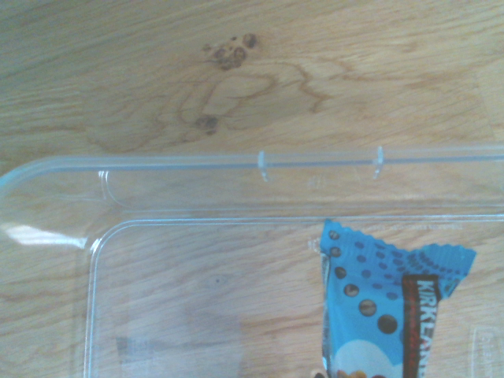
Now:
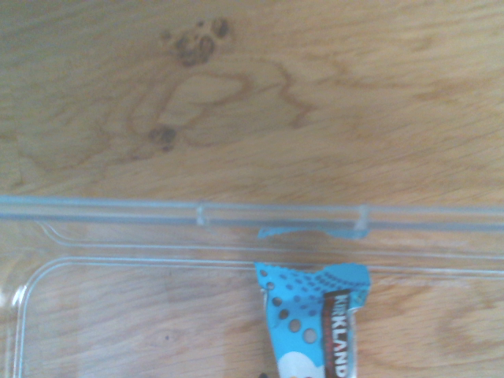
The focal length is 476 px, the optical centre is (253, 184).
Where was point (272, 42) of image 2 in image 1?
[292, 48]
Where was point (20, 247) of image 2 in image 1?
[91, 216]
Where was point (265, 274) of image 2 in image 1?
moved
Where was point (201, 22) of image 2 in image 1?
[235, 37]
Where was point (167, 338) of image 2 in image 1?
[218, 281]
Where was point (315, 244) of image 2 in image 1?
[334, 202]
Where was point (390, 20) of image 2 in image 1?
[383, 30]
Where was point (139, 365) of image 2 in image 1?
[194, 307]
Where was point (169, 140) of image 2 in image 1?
[212, 126]
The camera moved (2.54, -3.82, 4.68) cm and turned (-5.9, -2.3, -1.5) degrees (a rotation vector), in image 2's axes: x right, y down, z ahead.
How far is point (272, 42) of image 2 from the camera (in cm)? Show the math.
Match in image 1: (292, 48)
Lens distortion: small
Without the rotation = (292, 48) rotated by (5.9, 2.3, 1.5) degrees = (317, -6)
Parallax in y = -6 - 42 = -48 px
Pixels from centre = -6 - 184 = -190 px
Depth = (focal length * move down - pixels from centre * move ahead) / parallax = (476 * (-3.82) - (-190) * 4.68) / (-48) = (-1818.32 - (-889.2)) / (-48) = -929.12 / (-48) = 19.4 cm
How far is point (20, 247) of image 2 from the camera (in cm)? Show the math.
Match in image 1: (91, 216)
Lens distortion: small
Without the rotation = (91, 216) rotated by (5.9, 2.3, 1.5) degrees = (112, 163)
Parallax in x = 112 - 20 = 92 px
Pixels from centre = 112 - 253 = -141 px
Depth = (focal length * move right - pixels from centre * move ahead) / parallax = (476 * 2.54 - (-141) * 4.68) / 92 = (1209.04 - (-659.88)) / 92 = 1868.92 / 92 = 20.3 cm
